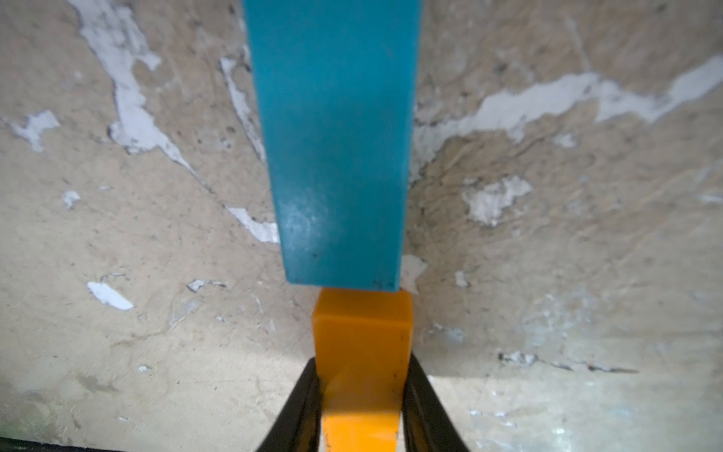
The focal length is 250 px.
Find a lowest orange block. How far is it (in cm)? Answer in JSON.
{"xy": [362, 340], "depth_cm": 7.3}
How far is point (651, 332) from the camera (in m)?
0.08
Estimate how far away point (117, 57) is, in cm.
6.1
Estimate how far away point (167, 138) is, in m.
0.07
